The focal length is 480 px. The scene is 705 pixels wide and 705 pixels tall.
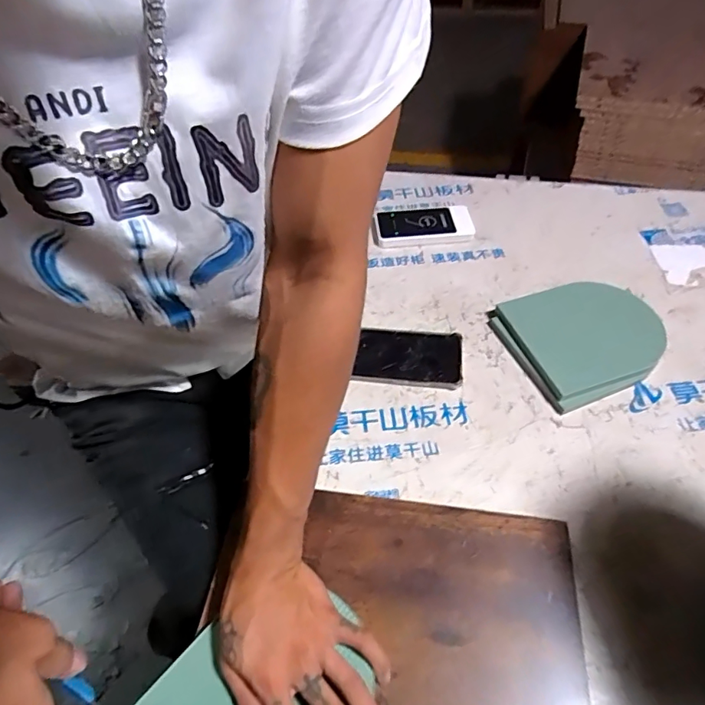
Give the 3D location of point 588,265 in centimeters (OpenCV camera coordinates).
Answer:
(32.8, -12.1, 67.1)

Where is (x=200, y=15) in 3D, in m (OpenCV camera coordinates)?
(-0.064, -0.141, 0.202)

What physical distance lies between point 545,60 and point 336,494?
1600 mm

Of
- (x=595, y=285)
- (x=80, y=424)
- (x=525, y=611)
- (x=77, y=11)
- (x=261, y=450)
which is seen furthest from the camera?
(x=595, y=285)

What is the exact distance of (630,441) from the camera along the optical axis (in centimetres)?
51.4

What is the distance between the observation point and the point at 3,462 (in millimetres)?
1376

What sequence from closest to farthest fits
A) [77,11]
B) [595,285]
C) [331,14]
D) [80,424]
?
[77,11]
[331,14]
[80,424]
[595,285]

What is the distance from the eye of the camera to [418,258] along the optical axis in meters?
0.698

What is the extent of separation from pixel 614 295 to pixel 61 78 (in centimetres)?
62.1

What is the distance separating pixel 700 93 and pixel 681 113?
1.81 inches

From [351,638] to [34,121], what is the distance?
1.284 ft

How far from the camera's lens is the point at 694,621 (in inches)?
15.34

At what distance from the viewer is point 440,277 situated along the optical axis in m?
0.673

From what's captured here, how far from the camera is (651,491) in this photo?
475 mm

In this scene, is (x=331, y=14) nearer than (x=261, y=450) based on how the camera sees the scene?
Yes

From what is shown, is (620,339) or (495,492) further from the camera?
(620,339)

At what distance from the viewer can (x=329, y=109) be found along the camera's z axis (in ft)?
0.830

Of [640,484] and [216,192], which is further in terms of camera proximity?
[640,484]

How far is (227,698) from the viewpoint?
0.378 metres

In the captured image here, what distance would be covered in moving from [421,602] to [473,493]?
0.116m

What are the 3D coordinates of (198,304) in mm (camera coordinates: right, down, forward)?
(-102, -32, 321)

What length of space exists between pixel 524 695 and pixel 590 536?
147mm

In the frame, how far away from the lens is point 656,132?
3.412 feet
